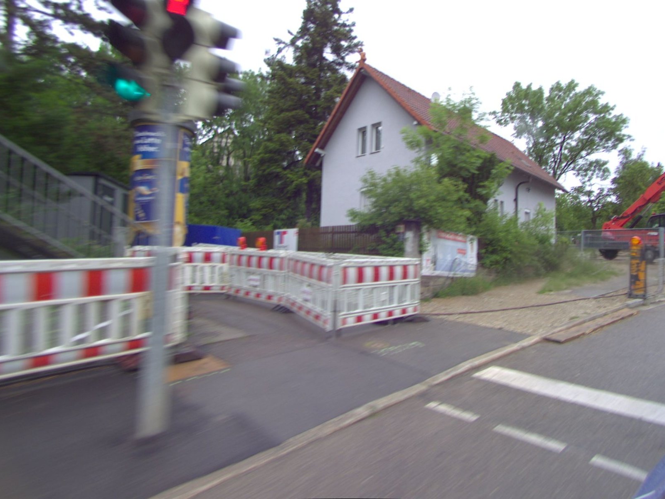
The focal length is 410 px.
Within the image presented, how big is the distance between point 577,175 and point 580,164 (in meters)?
1.18

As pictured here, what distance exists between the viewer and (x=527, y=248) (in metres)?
13.4

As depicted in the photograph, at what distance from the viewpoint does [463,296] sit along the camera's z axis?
1031cm

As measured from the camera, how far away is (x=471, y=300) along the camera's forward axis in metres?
9.87

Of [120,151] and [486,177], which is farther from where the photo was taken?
[120,151]

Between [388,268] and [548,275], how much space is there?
33.6ft

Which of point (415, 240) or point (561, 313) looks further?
point (415, 240)

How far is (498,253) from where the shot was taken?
522 inches

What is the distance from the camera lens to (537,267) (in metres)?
16.6

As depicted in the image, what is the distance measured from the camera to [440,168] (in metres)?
11.8

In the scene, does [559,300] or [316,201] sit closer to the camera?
[559,300]

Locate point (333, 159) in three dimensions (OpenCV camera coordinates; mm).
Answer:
(49, -3920, 18629)

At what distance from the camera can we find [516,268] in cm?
1486

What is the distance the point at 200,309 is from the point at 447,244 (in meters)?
6.36

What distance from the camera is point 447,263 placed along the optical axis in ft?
35.2

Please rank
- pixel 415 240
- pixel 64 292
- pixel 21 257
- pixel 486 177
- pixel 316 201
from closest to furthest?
pixel 64 292, pixel 21 257, pixel 415 240, pixel 486 177, pixel 316 201

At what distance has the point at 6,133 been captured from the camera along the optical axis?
757 centimetres

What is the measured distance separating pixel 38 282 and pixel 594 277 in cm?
1509

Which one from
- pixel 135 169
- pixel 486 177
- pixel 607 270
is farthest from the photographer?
pixel 607 270

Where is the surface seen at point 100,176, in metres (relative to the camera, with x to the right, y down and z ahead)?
(-8.42, -2.56, 15.41)

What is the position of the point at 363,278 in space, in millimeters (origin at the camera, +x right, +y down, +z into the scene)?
(477, 431, 6334)

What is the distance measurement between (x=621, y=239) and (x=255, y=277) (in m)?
20.3

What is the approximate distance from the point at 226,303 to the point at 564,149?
158 ft
